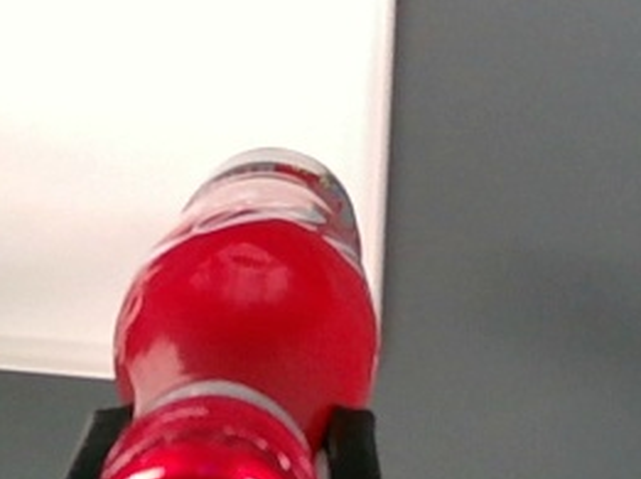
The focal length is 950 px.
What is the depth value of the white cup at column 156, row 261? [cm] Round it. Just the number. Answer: Not in view.
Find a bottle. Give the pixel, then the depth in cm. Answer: column 244, row 340, 17 centimeters
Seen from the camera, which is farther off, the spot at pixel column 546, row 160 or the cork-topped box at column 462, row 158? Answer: Can't see any cork-topped box.
